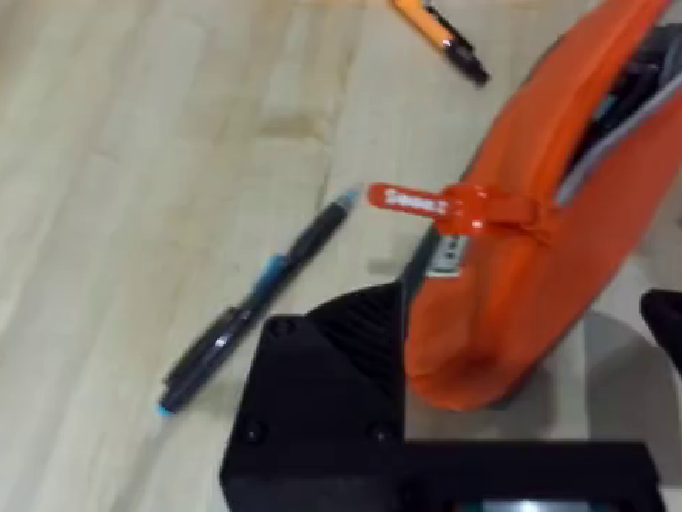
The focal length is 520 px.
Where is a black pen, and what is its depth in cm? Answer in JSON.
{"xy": [210, 349], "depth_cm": 24.6}
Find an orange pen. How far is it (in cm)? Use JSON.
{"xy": [448, 40], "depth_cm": 30.9}
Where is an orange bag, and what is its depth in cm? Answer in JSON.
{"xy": [543, 218], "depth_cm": 17.5}
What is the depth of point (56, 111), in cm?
29.8
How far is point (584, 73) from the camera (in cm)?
19.8
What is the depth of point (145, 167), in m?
0.287
